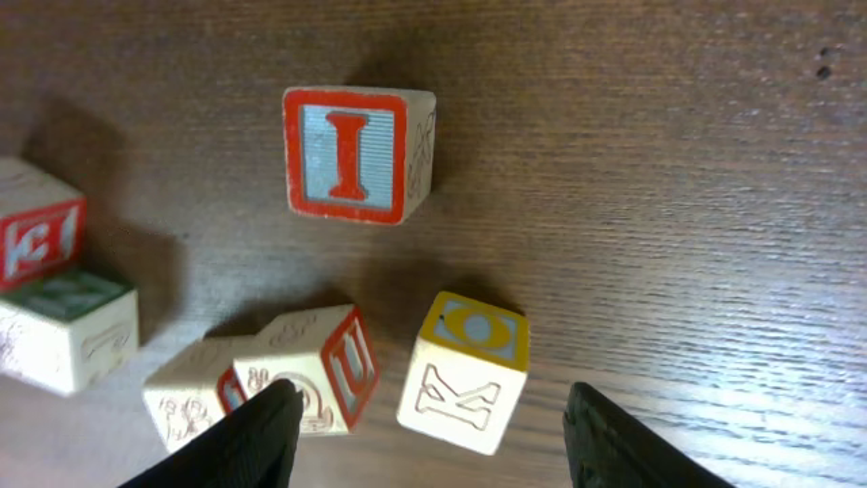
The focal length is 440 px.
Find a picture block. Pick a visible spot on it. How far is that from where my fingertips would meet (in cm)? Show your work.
Where the fingertips would meet: pixel (428, 404), depth ≈ 9.5 cm
Picture block: pixel (359, 129), depth ≈ 9.9 cm
Forward = object depth - fingertip depth = 9.9 - 9.5 = 0.4 cm
Right of the fingertips ≈ -1.6 cm
Down from the fingertips ≈ -6.0 cm
Distance = √(forward² + right² + down²) = √(0.4² + (-1.6)² + (-6.0)²) = 6.2 cm
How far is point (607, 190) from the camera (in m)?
0.12
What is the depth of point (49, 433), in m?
0.21
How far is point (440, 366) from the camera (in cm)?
11.4
